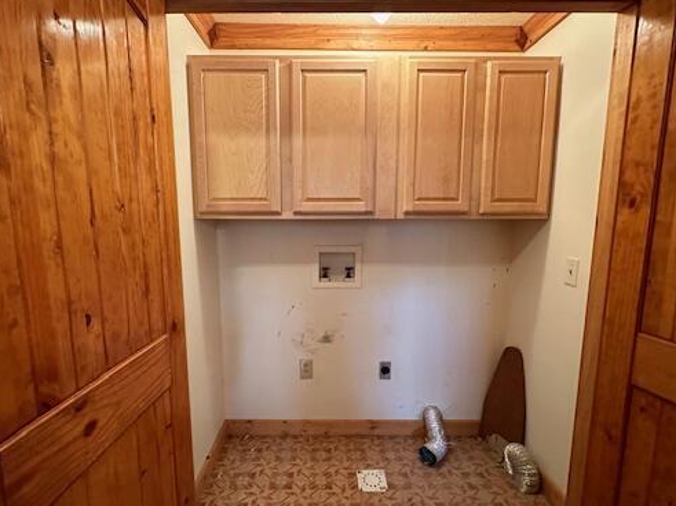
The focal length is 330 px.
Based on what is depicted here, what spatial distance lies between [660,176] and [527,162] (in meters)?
0.71

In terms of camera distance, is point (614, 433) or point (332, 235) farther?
point (332, 235)

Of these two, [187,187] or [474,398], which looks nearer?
[187,187]

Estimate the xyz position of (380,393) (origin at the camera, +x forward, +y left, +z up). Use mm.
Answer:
(2205, -277, -947)

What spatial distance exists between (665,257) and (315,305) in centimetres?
161

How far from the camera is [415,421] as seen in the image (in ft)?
7.24

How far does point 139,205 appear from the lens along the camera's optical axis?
0.92 m

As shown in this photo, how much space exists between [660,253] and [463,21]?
4.98 feet

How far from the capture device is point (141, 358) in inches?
35.4

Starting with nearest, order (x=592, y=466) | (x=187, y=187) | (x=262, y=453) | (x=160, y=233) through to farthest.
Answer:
(x=160, y=233) < (x=592, y=466) < (x=187, y=187) < (x=262, y=453)

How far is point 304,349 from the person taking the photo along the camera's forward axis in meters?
2.17

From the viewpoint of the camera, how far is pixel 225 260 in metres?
2.09

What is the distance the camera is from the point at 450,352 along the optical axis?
7.21 feet

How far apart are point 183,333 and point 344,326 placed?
3.92 feet

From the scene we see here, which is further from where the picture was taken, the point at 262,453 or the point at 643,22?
the point at 262,453

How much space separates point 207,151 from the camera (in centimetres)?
166

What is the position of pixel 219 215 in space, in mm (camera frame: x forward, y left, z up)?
(1709, 618, 191)

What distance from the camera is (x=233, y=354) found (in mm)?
2143

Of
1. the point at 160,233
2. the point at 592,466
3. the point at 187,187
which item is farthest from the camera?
the point at 187,187

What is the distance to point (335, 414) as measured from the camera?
220 cm

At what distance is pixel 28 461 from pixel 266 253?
62.2 inches

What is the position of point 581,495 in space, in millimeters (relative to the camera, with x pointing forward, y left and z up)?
(1285, -929, -935)

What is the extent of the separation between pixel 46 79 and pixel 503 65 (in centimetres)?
179
